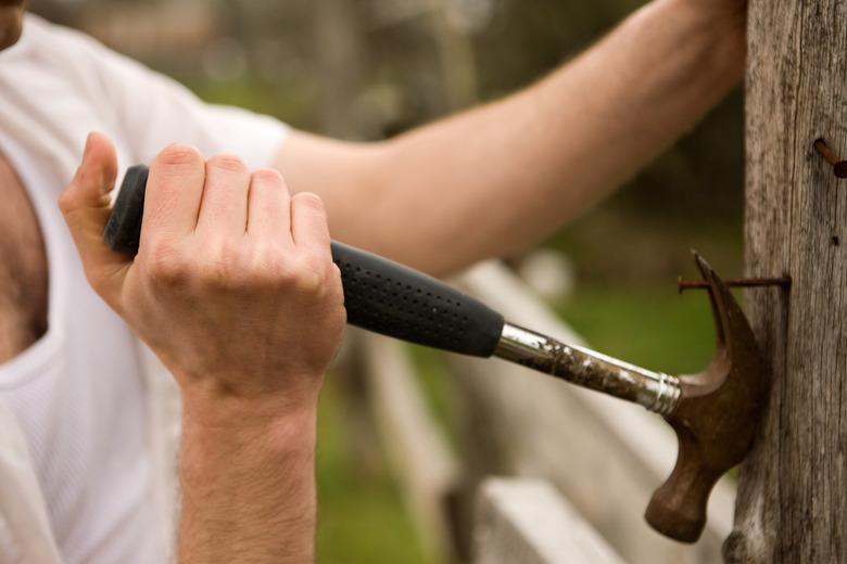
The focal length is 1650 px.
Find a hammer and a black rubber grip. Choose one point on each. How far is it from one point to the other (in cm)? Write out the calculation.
Hammer: at (483, 333), depth ~ 74.8 cm
Black rubber grip: at (364, 289), depth ~ 74.1 cm
Difference across the image ~ 5.7 cm
Depth difference = 74.8 - 74.1 = 0.7 cm
Distance = sqrt(difference across the image**2 + depth difference**2) = sqrt(5.7**2 + 0.7**2) = 5.7 cm
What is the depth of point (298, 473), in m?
0.717
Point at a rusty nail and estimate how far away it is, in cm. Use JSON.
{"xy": [736, 283], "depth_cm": 73.1}
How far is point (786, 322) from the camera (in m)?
0.727
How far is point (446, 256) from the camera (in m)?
0.989
